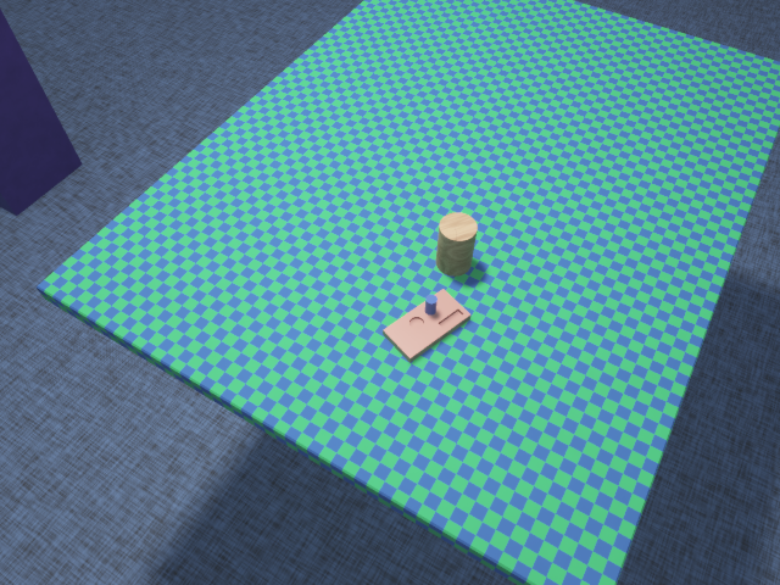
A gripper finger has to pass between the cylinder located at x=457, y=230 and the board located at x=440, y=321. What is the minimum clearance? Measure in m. approx. 0.03 m
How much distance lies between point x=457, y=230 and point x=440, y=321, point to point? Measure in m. approx. 0.11 m
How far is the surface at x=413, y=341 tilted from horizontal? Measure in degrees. approx. 0 deg
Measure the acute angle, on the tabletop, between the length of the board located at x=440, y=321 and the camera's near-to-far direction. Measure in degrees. approx. 51 deg
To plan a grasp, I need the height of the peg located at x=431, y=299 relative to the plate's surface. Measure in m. approx. 0.02 m
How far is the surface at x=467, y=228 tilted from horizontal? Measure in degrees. approx. 0 deg
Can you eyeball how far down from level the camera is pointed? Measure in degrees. approx. 54 deg
